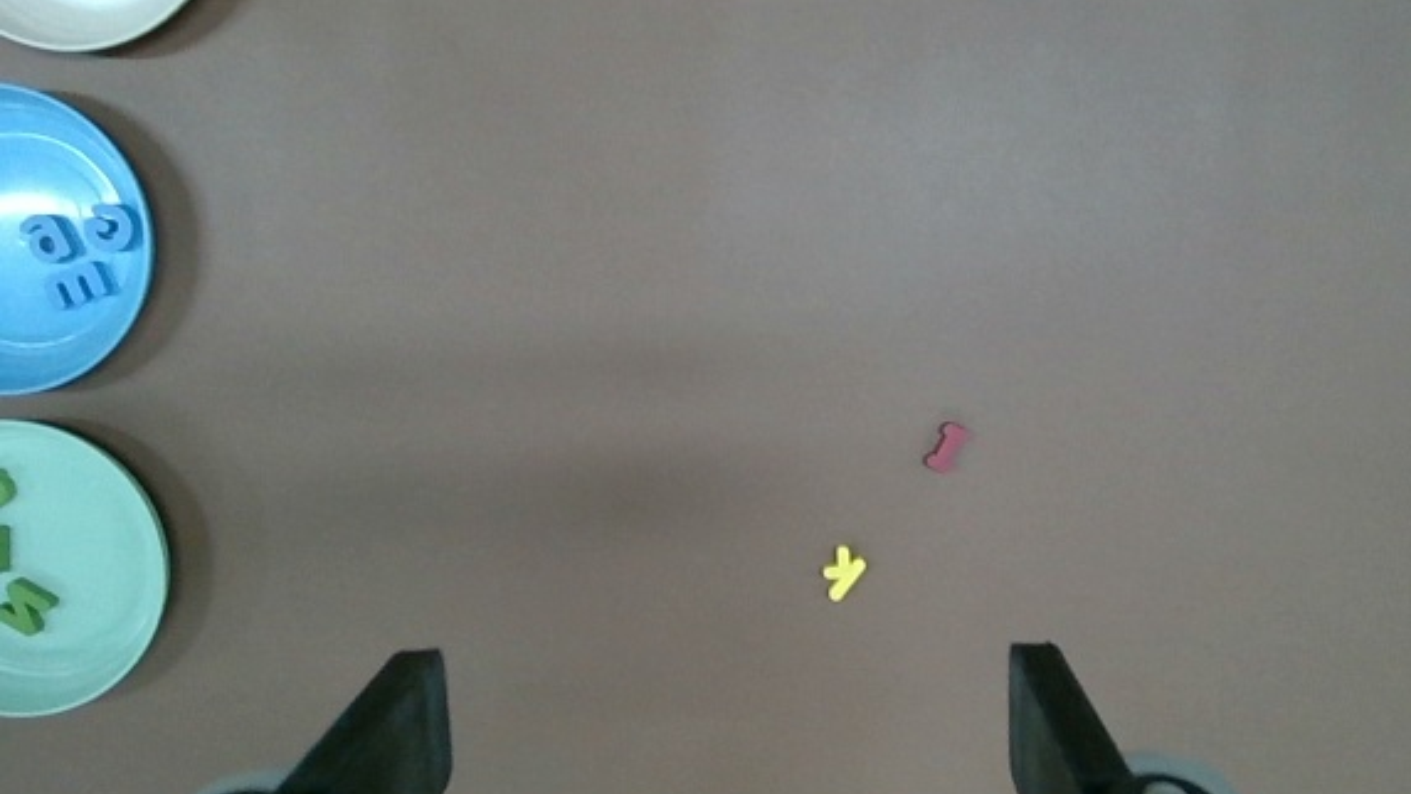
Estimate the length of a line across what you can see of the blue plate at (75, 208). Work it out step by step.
True span ≈ 17.0 cm
Edges: (76, 112), (76, 378)
Span in pixels = 378 - 112 = 266 px
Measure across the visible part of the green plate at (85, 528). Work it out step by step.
True span ≈ 17.4 cm
Edges: (85, 442), (85, 701)
Span in pixels = 701 - 442 = 259 px
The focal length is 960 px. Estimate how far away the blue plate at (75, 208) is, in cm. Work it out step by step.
Distance = focal length × true span / span in pixels = 960 × 17.0 / 266 = 61.4 cm
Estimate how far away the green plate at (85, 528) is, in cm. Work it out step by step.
Distance = focal length × true span / span in pixels = 960 × 17.4 / 259 = 64.5 cm
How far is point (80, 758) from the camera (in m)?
0.65
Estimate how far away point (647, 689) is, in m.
0.65
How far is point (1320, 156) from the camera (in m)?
0.61
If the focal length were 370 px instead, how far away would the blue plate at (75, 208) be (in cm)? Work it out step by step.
Distance = focal length × true span / span in pixels = 370 × 17.0 / 266 = 23.6 cm
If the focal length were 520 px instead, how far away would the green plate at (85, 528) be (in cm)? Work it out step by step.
Distance = focal length × true span / span in pixels = 520 × 17.4 / 259 = 34.9 cm
